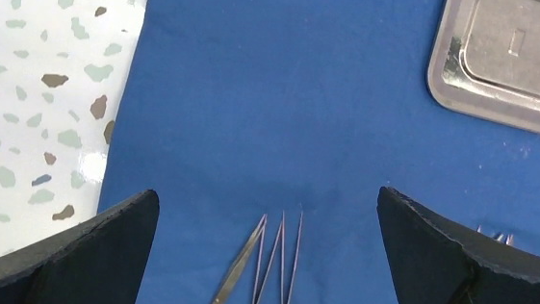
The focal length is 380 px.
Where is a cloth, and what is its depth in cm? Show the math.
Location: (277, 95)
Opposite edges: (115, 128), (513, 128)
Size in the image = 513 - 115 = 398 px
Real size: about 38.1 cm
Depth = focal length * real size / size in the image = 380 * 38.1 / 398 = 36.4 cm
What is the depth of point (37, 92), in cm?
30.2
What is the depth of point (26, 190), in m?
0.310
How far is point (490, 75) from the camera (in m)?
0.370
